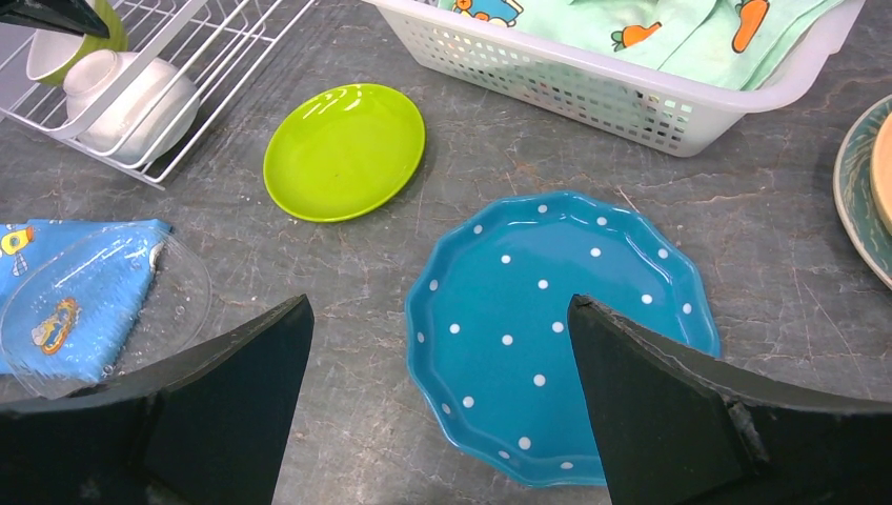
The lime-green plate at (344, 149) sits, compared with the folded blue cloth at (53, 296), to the right in the photo.
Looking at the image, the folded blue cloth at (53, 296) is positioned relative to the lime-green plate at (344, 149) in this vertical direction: down.
